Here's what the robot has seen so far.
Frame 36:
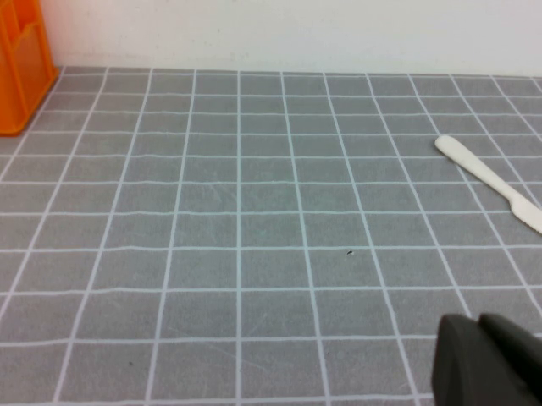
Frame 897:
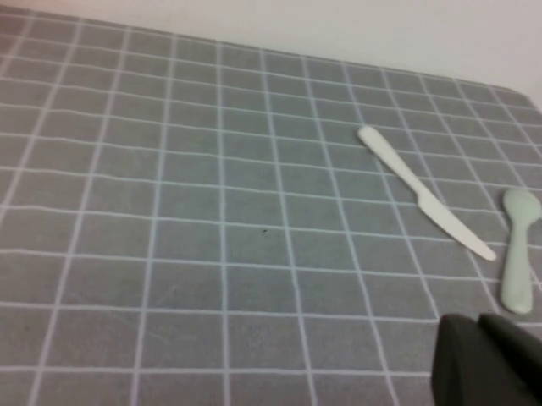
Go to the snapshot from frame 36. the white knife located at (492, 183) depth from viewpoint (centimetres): 46.7
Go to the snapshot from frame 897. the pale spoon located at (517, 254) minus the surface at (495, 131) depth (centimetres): -16.2
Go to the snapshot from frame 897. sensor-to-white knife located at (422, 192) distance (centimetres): 47.9
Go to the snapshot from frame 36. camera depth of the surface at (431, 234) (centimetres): 41.3
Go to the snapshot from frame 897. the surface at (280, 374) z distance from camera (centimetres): 31.4
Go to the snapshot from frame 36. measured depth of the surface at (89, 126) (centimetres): 49.7
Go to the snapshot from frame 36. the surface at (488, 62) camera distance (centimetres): 62.2
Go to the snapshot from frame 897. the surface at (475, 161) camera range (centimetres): 55.0
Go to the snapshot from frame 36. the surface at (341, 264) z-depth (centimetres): 38.0
